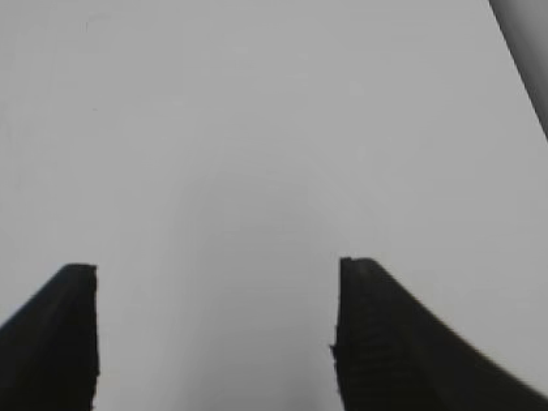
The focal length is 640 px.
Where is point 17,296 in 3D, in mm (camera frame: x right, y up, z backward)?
(-150, -54, -370)

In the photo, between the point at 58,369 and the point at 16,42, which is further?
the point at 16,42

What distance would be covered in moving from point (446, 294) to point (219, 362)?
0.487 ft

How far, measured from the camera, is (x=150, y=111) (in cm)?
46.1

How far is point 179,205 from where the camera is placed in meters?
0.42

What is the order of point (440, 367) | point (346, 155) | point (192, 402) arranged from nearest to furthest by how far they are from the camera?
point (440, 367)
point (192, 402)
point (346, 155)

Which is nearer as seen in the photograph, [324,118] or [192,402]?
[192,402]

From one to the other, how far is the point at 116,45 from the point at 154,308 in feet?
0.74

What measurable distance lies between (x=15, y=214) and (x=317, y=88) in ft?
0.79

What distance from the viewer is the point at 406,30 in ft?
1.80

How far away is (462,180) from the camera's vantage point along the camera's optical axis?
1.520 ft

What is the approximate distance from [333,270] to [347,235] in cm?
2.9

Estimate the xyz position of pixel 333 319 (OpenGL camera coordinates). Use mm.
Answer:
(35, -68, -391)

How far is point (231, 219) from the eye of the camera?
0.42 meters

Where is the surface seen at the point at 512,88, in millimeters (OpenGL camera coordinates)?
(188, 94, -524)

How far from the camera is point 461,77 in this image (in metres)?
0.52

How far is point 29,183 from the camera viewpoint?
414 mm

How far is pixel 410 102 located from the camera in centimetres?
50.0

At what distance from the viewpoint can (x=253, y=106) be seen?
1.565ft

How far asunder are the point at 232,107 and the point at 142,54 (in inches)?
3.43

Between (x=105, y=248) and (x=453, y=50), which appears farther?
(x=453, y=50)

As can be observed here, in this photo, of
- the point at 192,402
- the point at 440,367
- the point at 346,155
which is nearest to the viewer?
the point at 440,367

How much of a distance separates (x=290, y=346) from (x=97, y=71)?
0.25 meters
